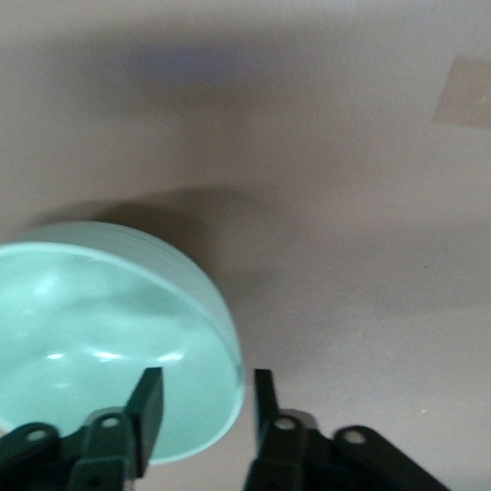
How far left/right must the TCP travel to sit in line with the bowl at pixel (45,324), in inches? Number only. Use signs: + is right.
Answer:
-3.5
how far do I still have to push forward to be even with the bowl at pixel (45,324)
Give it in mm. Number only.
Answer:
45
